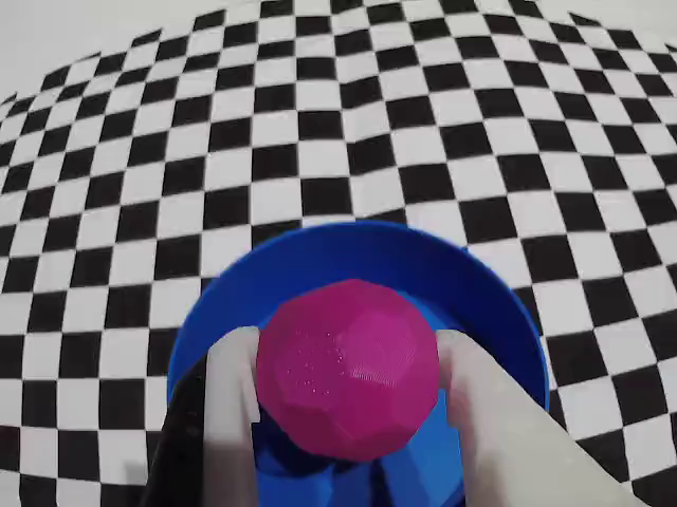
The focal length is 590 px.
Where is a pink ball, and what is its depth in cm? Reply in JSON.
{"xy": [349, 363], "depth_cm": 9.9}
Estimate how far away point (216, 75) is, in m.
0.273
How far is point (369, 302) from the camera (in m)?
0.108
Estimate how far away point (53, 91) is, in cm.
28.0
